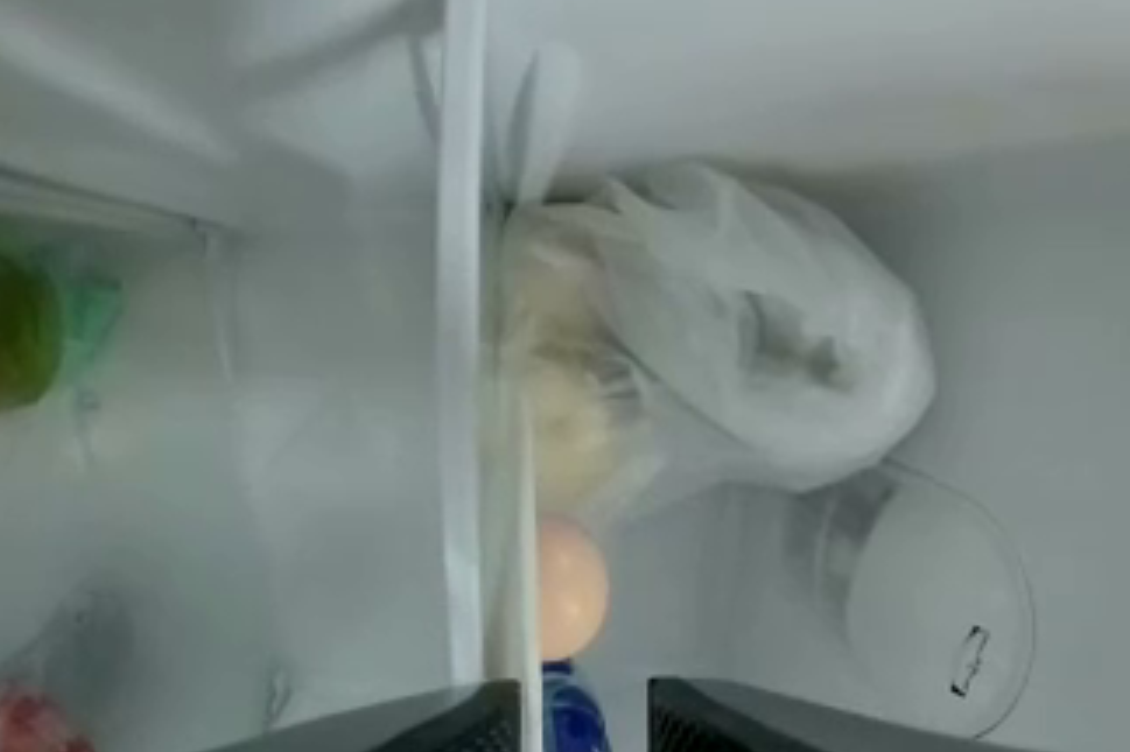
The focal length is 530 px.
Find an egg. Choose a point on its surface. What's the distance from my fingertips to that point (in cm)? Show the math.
Where the fingertips would meet: at (632, 662), depth ≈ 11.0 cm
Egg: at (575, 578), depth ≈ 19.4 cm
Forward = object depth - fingertip depth = 19.4 - 11.0 = 8.4 cm
Right of the fingertips ≈ -1.6 cm
Down from the fingertips ≈ 0.7 cm
Distance = √(forward² + right² + down²) = √(8.4² + (-1.6)² + 0.7²) = 8.6 cm
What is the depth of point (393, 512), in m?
0.389
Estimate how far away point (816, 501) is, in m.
0.317
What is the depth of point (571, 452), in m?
0.302
